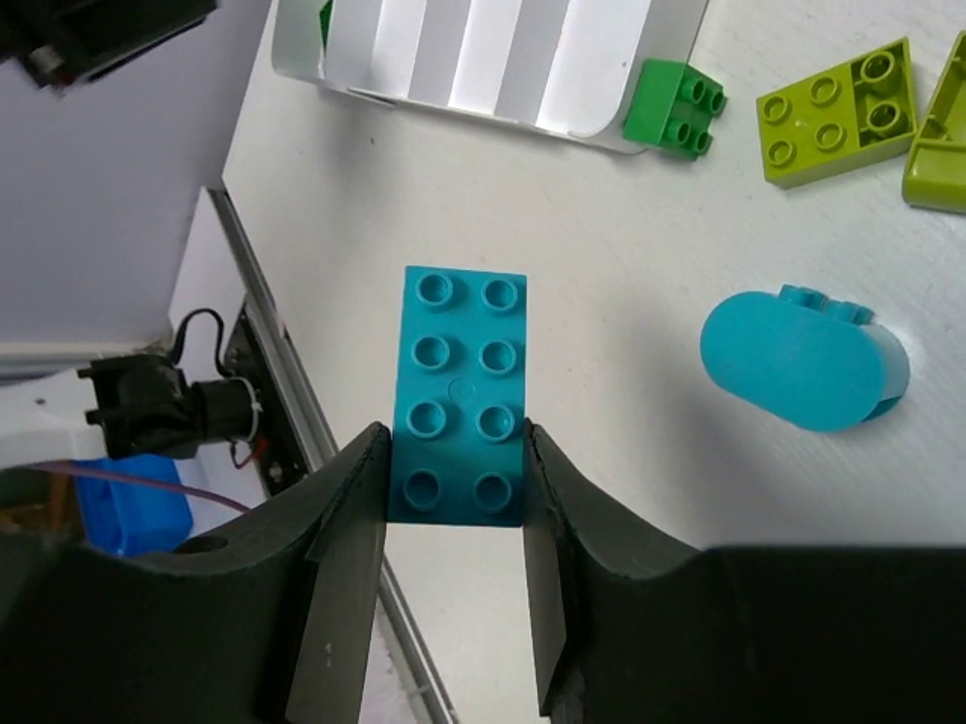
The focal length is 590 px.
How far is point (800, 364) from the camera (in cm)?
19.8
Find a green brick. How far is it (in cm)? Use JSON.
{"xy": [933, 181], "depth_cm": 18.1}
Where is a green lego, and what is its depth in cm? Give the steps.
Location: (842, 119)
Opposite edges: (823, 73), (858, 168)
Apparent size = sqrt((858 - 823)**2 + (168 - 73)**2) = 101 px
Physical size ~ 3.4 cm
Distance = focal length * physical size / apparent size = 590 * 3.4 / 101 = 19.9 cm
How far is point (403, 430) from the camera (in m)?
0.140
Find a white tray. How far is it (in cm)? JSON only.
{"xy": [545, 67], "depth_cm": 30.7}
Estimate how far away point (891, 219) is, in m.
0.204
